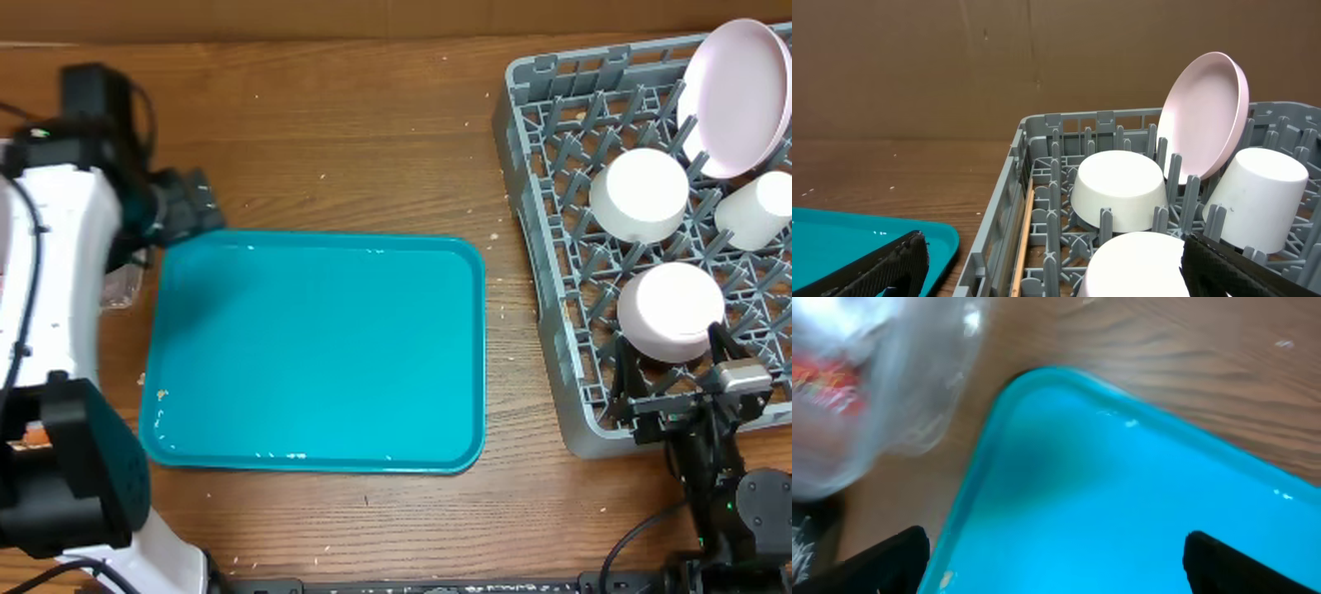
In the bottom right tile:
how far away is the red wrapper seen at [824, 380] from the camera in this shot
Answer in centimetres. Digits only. 18.2
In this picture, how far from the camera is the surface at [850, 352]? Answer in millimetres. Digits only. 171
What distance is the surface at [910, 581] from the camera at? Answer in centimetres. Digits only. 8.5
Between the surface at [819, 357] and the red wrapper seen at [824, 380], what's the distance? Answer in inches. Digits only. 0.7
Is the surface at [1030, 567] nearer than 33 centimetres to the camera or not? yes
